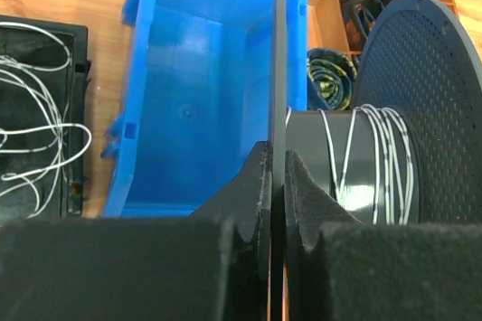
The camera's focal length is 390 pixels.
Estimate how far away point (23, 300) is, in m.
0.030
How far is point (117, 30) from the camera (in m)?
0.391
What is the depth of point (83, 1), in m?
0.379
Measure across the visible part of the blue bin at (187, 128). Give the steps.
Physical size ~ 15.2 cm
Edge pixels: (127, 69), (306, 94)
Apparent size = sqrt((306 - 127)**2 + (94 - 69)**2) = 181 px
